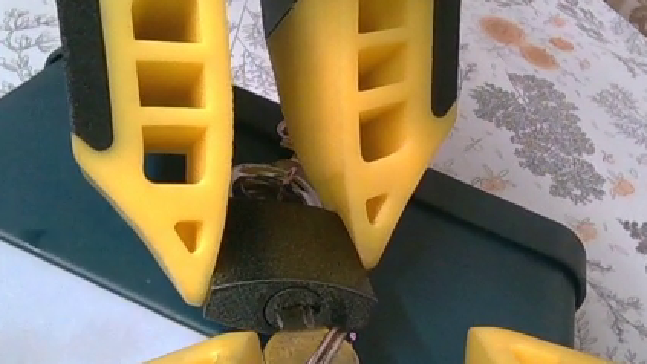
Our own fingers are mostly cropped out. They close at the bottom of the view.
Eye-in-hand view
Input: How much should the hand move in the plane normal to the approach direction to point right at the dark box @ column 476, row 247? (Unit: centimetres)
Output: The alignment correction needed for the dark box @ column 476, row 247 in the gripper's own frame is 3.0 centimetres to the right and 2.1 centimetres down.
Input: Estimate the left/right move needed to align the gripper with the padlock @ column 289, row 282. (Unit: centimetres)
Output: Roughly 1.3 centimetres to the left for the padlock @ column 289, row 282.
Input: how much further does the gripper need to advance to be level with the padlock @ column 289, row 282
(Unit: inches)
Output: Approximately 0.6 inches.
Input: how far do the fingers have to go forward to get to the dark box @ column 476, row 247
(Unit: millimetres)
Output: The dark box @ column 476, row 247: 58 millimetres.
